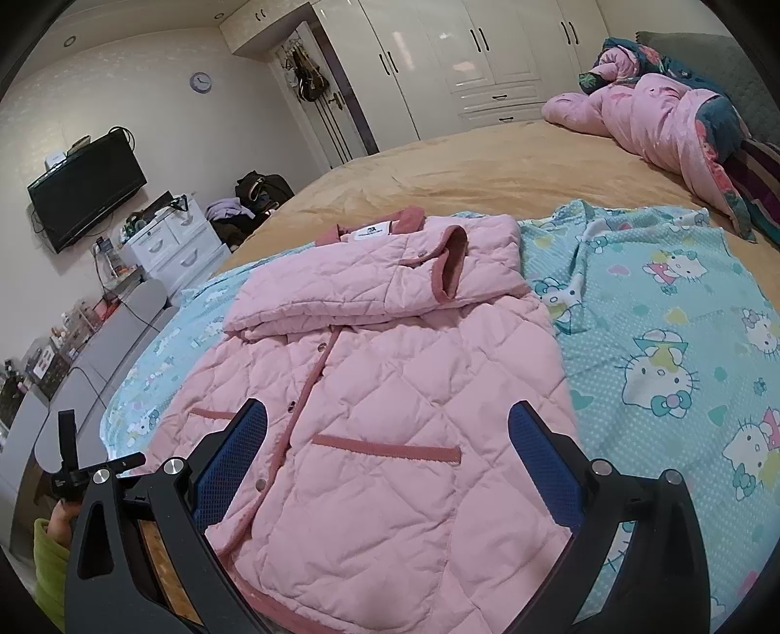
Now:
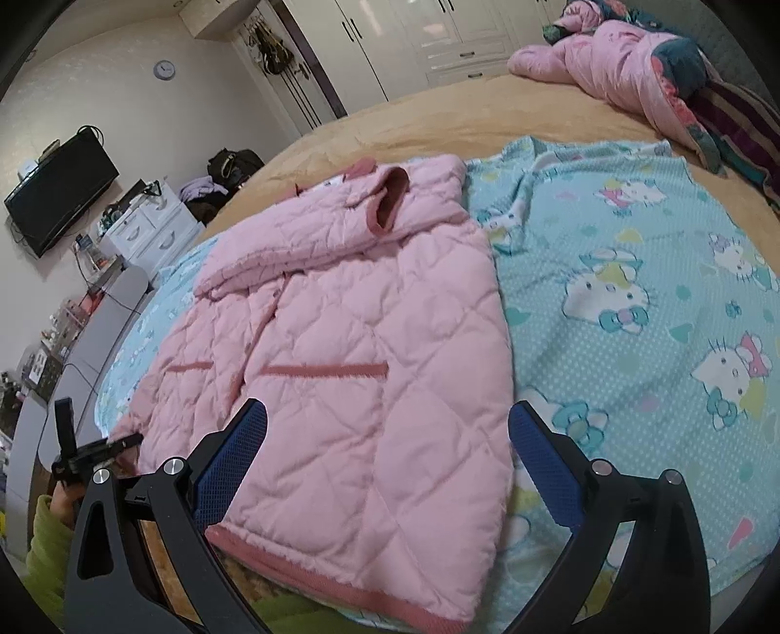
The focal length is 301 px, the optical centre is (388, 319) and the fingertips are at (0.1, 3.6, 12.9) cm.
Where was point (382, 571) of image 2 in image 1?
out of view
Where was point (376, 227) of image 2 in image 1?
[441, 294]
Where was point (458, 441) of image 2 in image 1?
[536, 531]
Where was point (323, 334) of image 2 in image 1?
[385, 408]
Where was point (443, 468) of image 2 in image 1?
[523, 556]
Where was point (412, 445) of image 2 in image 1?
[492, 536]
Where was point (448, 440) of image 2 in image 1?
[528, 531]
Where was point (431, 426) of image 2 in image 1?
[511, 518]
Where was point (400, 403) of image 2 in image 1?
[475, 490]
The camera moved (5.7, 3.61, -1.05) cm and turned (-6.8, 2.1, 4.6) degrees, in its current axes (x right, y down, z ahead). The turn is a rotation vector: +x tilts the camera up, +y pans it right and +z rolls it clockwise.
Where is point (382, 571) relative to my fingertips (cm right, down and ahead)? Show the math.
Match in image 1: out of view, so can't triangulate
Estimated depth ≈ 13.2 cm
Right of the camera ≈ -0.3 cm
Down from the camera ≈ 15.1 cm
Offset = (right, down, depth) - fingertips = (-0.3, 15.1, 13.2) - (0.1, 3.6, 12.9) = (-0.4, 11.5, 0.3) cm
Between the fingers? no
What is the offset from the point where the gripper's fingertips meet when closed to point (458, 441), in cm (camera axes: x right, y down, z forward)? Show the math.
Match in image 1: (536, 531)
Lens distortion: too large to triangulate
Estimated depth ≈ 16.3 cm
Right of the camera ≈ 4.1 cm
Down from the camera ≈ 7.2 cm
Offset = (right, down, depth) - fingertips = (4.1, 7.2, 16.3) - (0.1, 3.6, 12.9) = (4.0, 3.6, 3.4) cm
Between the fingers? no
